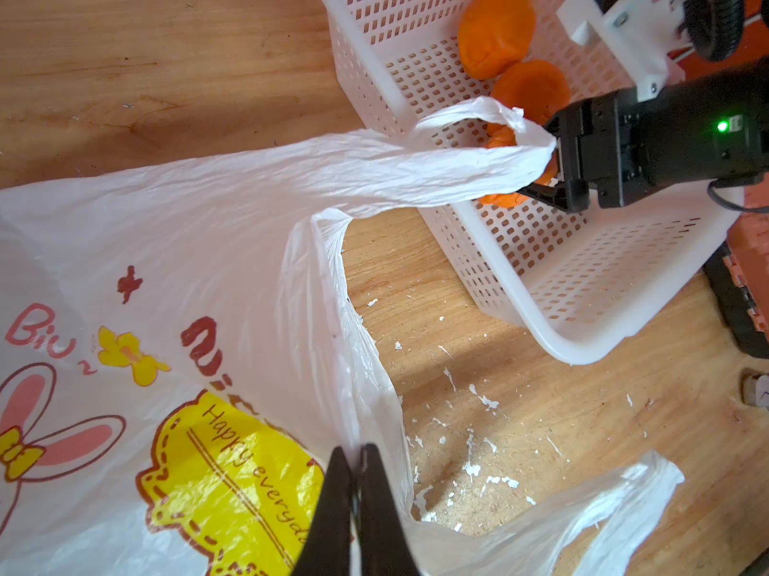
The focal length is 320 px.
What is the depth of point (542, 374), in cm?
31.6
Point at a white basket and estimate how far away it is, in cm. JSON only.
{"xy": [575, 277], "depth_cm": 29.4}
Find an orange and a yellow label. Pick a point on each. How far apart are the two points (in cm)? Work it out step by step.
Orange: at (498, 22), depth ~ 31.5 cm
Yellow label: at (232, 483), depth ~ 19.2 cm
Difference across the image ~ 40.8 cm
Depth difference = 31.5 - 19.2 = 12.3 cm
Total distance = sqrt(difference across the image**2 + depth difference**2) = sqrt(40.8**2 + 12.3**2) = 42.6 cm
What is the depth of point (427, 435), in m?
0.279
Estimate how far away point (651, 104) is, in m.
0.200
